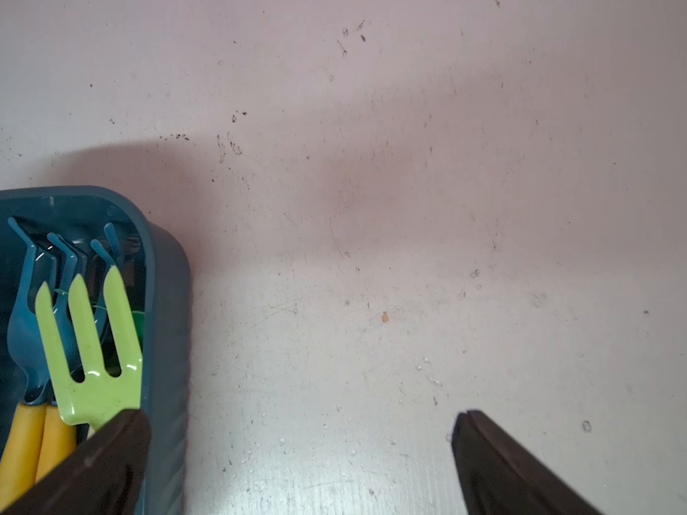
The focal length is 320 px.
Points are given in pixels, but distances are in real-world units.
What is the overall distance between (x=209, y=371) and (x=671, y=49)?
14.65 inches

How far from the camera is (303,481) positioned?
0.676ft

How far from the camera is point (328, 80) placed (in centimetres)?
23.8

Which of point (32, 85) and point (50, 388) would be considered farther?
point (32, 85)

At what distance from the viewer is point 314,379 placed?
0.21 meters

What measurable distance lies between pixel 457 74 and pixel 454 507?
266 millimetres

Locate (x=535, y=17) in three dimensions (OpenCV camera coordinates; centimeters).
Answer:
(13.6, -16.1, 24.0)

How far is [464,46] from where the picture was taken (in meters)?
0.24

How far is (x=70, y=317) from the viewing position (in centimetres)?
20.0

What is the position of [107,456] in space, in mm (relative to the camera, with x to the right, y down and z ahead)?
(-59, 47, 74)

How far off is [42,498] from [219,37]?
287 millimetres

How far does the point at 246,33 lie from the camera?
245 mm

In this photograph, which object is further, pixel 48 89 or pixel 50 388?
pixel 48 89

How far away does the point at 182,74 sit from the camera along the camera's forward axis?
24.3cm

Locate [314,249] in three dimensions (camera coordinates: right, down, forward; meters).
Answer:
(-0.022, -0.005, 0.223)

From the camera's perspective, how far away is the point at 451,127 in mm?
232

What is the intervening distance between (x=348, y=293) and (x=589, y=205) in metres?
0.16

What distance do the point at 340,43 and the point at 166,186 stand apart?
169 millimetres

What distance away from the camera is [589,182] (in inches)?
8.85

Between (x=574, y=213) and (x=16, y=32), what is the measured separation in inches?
18.80

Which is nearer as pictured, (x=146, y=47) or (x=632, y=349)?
(x=632, y=349)
